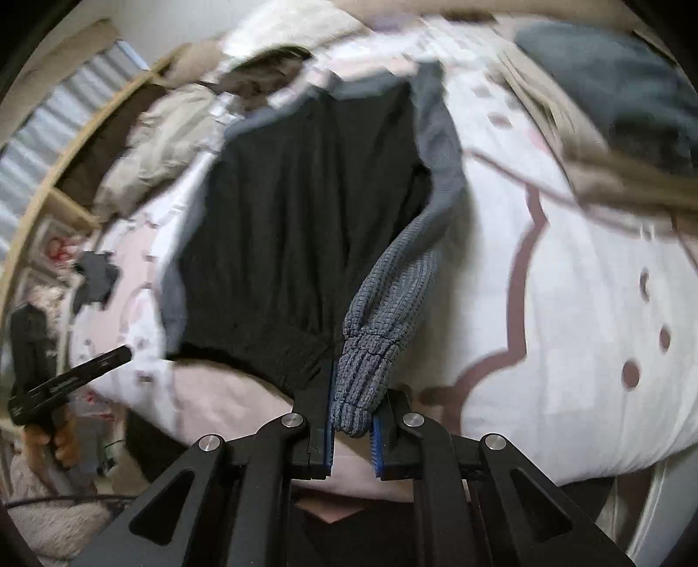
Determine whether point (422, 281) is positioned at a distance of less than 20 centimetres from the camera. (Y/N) Y
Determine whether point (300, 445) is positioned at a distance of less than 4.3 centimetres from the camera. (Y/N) N
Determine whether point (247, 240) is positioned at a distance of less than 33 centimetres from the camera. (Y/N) Y
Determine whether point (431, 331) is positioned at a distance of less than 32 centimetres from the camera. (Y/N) Y
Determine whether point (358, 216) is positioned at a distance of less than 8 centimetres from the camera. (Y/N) N
